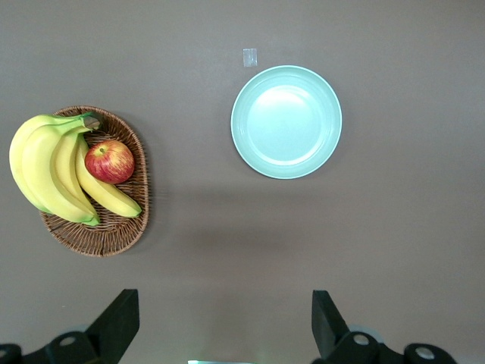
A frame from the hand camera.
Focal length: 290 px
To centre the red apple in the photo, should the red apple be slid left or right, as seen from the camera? right
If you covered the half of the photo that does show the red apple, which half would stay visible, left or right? right
